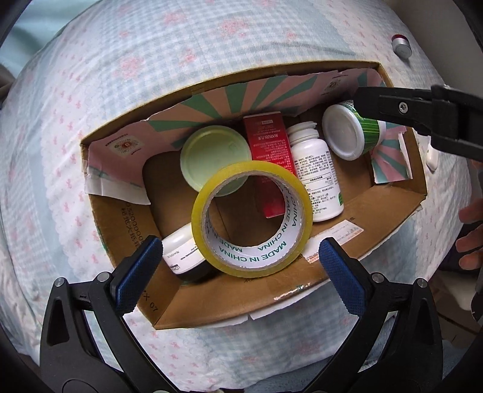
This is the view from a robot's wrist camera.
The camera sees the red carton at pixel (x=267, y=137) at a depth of 17.8 centimetres.
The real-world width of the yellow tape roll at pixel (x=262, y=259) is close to 9.3 centimetres.
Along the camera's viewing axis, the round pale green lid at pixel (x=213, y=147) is 17.0 centimetres out.
